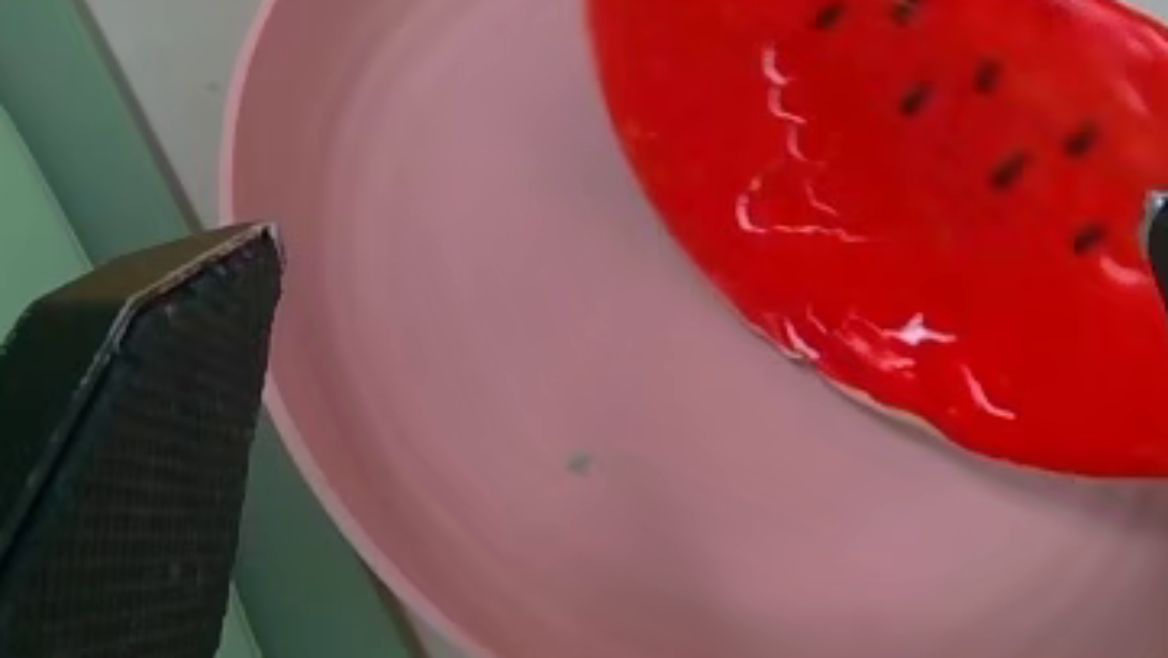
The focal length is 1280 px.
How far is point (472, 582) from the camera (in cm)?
18.5
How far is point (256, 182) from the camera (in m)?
0.208
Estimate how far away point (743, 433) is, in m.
0.215
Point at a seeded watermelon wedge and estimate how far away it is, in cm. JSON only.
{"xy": [892, 120], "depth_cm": 21.1}
